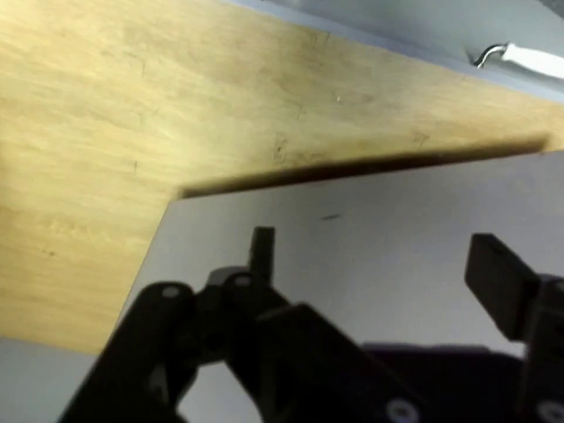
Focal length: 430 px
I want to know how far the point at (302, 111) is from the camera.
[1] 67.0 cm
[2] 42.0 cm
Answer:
[2]
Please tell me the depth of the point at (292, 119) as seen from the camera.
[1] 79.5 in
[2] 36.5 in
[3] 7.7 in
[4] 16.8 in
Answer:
[4]
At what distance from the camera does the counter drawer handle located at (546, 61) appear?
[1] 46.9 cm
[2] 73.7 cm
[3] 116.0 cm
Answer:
[1]
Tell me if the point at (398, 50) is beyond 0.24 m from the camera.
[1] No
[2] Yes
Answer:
[2]
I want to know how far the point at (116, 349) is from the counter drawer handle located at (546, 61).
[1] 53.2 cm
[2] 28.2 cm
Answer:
[1]
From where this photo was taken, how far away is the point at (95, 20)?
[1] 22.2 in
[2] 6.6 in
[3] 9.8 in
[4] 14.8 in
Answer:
[4]
